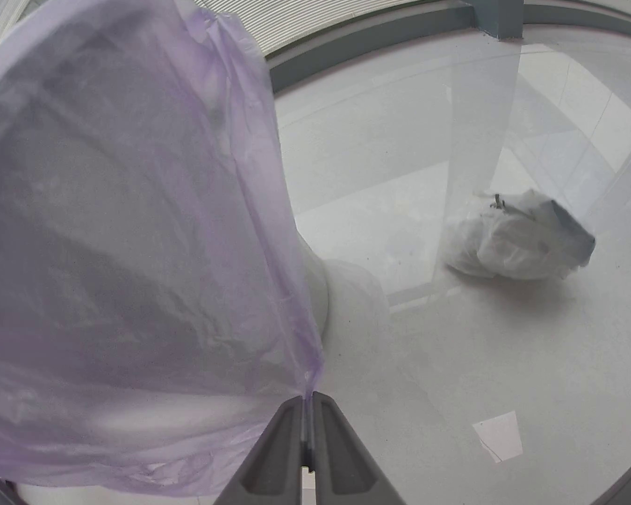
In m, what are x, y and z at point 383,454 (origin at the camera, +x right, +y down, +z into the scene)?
(0.057, 0.165, 0.157)

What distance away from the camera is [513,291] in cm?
17.2

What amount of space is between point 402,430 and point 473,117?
0.36m

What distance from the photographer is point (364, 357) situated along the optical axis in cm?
19.9

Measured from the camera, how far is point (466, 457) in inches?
5.21

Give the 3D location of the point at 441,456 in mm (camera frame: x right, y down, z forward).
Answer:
(102, 159, 140)

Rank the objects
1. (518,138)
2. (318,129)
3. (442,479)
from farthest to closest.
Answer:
(318,129)
(518,138)
(442,479)

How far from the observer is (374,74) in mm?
366

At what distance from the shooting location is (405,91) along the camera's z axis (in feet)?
1.05

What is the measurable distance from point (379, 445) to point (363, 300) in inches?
5.07

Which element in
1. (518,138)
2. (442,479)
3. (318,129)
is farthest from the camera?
(318,129)

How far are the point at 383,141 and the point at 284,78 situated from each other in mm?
288

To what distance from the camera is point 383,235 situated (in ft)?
0.79

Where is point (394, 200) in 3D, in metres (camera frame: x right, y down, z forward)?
(0.084, -0.056, 0.252)

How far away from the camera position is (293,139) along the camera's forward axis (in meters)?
0.36

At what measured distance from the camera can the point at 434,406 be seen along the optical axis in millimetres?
160

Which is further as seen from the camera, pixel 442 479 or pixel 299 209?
pixel 299 209

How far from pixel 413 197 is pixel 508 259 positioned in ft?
0.41

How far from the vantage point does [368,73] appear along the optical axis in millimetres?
373

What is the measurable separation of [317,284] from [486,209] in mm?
158

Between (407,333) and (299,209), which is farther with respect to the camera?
(299,209)

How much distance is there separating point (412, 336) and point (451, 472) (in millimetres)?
120

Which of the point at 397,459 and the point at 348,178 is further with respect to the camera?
the point at 348,178
